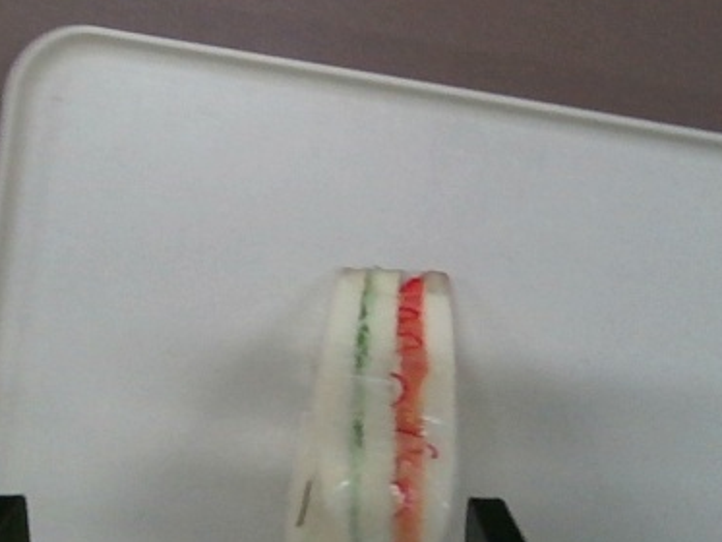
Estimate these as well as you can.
Sideways adjustment for the tray located at (662, 281)? [inches] Leave out the unit. Count right as positive. -> +6.5
Up or down, and how much, to bring the fingers in line with the tray located at (662, 281) in the wrist camera picture? [inches] Leave out the unit. Positive means up. -> +0.8
Along the approach axis only, how far from the fingertips to the tray located at (662, 281)? [inches] Leave out the unit. -> 6.4
